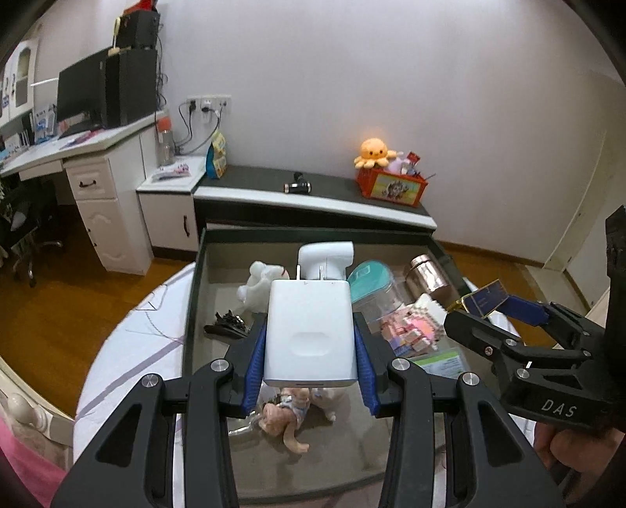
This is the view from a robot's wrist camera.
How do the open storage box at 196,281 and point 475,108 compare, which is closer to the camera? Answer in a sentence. Of the open storage box at 196,281 and point 475,108, nearest the camera position is the open storage box at 196,281.
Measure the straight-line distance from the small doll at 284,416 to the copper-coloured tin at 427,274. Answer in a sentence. The distance of the small doll at 284,416 from the copper-coloured tin at 427,274 is about 21.4 cm.
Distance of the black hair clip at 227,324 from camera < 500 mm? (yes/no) Yes.
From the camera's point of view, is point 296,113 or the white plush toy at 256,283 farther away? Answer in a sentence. Comparing how far the white plush toy at 256,283 and point 296,113 are from the camera, the farther is point 296,113.
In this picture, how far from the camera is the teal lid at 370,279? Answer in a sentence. From the viewpoint of this photo, the teal lid at 370,279 is 21.7 cm away.
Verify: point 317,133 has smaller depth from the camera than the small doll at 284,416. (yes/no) No.
